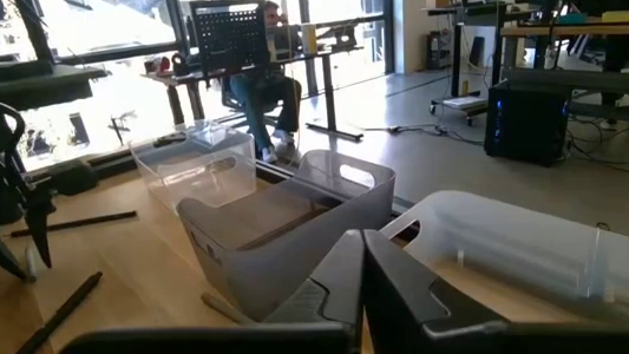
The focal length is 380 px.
* **distant one of the spot at (x=580, y=159), the spot at (x=340, y=196):** the spot at (x=580, y=159)
* **depth reading for the spot at (x=628, y=148):** 2.59 metres
* **the spot at (x=45, y=146) → the spot at (x=608, y=158) length:** 4.12 metres
* **real distance the spot at (x=6, y=133) to the spot at (x=628, y=148):** 3.36 metres
* **the spot at (x=6, y=133) depth value:** 0.34 metres
* **straight-line distance the spot at (x=580, y=159) to the spot at (x=184, y=56):** 2.81 metres
* **the spot at (x=45, y=146) depth from viewpoint:** 3.04 metres
